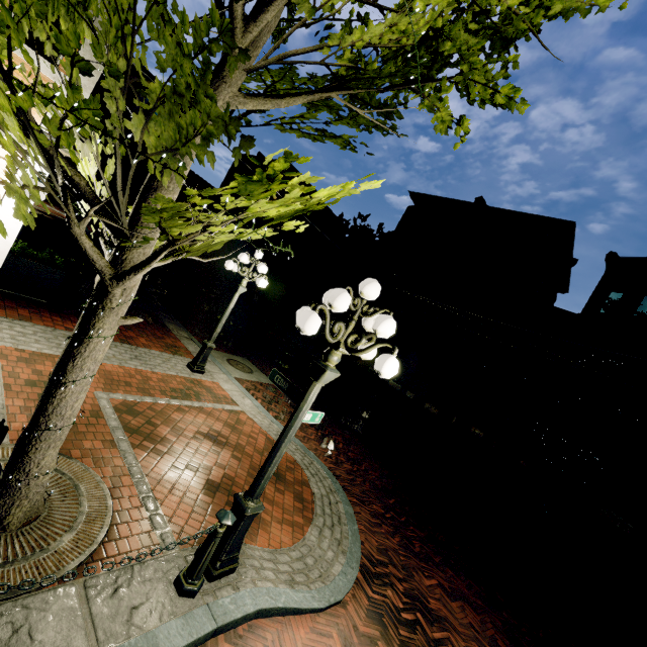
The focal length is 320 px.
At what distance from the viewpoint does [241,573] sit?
376 cm

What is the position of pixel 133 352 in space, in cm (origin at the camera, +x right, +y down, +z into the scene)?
(-458, 70, 782)

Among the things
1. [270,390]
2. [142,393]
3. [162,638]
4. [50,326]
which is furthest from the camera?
[270,390]

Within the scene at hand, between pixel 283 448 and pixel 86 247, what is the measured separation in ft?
8.64

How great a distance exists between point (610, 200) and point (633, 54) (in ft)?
94.9

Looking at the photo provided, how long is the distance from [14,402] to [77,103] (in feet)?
15.4

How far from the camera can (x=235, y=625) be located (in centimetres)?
329

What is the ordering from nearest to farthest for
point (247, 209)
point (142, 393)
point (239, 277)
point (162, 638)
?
point (247, 209)
point (162, 638)
point (142, 393)
point (239, 277)

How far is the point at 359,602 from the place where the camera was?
4.50 metres

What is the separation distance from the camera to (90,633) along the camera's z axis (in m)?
2.57

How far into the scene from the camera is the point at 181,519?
406 centimetres

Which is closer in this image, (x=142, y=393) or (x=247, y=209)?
(x=247, y=209)

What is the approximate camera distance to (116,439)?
4.75 meters

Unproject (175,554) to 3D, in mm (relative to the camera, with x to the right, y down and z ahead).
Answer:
(-1629, 2541, 3559)

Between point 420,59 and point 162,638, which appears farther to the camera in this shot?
point 420,59

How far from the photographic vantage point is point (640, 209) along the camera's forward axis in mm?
68562

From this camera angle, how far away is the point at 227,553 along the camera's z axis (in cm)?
356

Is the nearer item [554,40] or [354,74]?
[354,74]

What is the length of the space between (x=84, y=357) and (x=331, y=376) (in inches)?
91.9

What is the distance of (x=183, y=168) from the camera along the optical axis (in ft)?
7.29

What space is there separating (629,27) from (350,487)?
107763 millimetres

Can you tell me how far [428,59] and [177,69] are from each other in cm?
257

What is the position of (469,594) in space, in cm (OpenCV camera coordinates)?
(274, 510, 608)
